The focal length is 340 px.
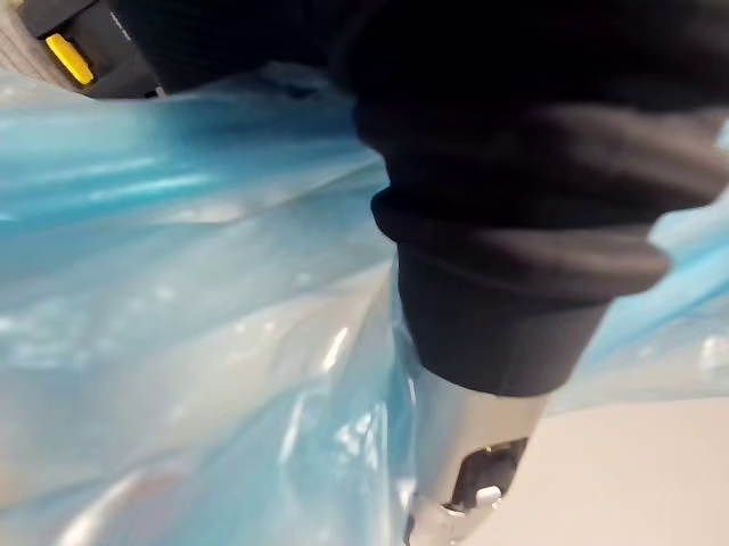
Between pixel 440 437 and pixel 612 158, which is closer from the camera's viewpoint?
pixel 612 158

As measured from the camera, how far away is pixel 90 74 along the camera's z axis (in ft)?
3.153

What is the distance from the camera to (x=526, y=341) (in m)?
0.102

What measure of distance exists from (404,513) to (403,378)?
0.343 feet

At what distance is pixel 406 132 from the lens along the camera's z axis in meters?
0.095

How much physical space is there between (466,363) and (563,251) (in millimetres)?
45

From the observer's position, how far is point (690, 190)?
82 mm

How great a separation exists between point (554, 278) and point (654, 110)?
0.042 metres

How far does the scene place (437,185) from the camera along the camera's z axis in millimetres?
97

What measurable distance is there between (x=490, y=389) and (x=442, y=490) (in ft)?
0.178

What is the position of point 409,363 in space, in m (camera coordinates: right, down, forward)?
(0.013, 0.029, 0.125)

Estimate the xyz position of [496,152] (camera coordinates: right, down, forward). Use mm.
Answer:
(30, -32, 84)

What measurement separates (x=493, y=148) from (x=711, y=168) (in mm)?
52

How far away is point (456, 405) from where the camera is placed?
11.8 cm

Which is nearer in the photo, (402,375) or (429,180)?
(429,180)

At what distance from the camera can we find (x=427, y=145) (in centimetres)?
9.3

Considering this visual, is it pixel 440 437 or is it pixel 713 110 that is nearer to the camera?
pixel 713 110

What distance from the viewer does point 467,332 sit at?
0.107 meters

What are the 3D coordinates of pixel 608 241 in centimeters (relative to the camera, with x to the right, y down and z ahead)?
(6.1, -1.1, 9.0)

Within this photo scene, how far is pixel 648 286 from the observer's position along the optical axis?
0.310 ft

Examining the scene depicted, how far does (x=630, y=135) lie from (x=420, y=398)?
0.327 feet
